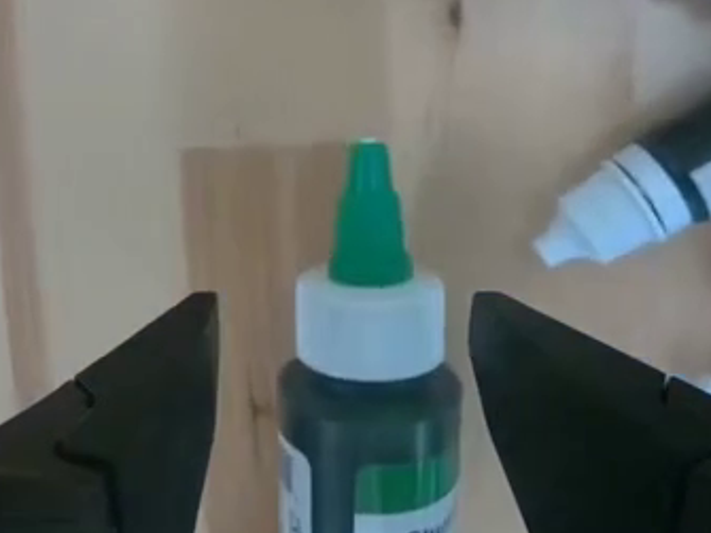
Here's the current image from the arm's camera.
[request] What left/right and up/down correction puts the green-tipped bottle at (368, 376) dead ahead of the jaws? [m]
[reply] I'd say 0.004 meters right and 0.012 meters down.
